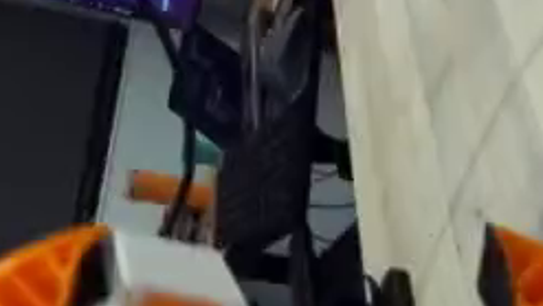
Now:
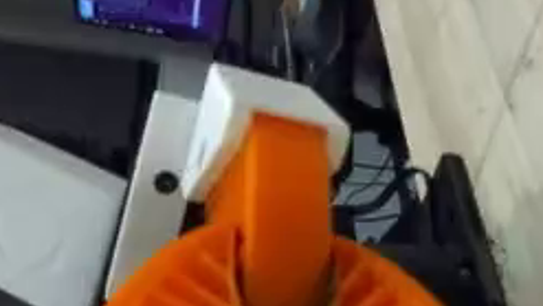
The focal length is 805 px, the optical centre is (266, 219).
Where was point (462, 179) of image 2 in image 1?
[406, 300]
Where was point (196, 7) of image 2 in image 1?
out of view
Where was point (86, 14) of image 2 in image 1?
out of view
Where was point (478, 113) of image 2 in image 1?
[428, 234]
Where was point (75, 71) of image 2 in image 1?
[41, 31]
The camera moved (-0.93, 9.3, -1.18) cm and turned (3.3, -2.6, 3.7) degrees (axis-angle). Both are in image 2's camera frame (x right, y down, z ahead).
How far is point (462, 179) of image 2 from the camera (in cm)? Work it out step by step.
In image 1: (406, 300)
Lens distortion: small
Without the rotation = (406, 300) rotated by (-3.3, 2.6, -3.7) degrees = (452, 338)
Disparity in y = 338 - 179 = 159 px
Pixels from centre = 338 - 219 = 119 px
Depth = (focal length · move down - pixels from centre · move ahead) / disparity = (805 · 9.3 - 119 · (-1.18)) / 159 = (7486.5 - (-140.42)) / 159 = 7626.92 / 159 = 48.0 cm
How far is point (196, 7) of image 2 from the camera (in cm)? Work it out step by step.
In image 1: out of view, so can't triangulate
Depth by eye ≈ 179.1 cm
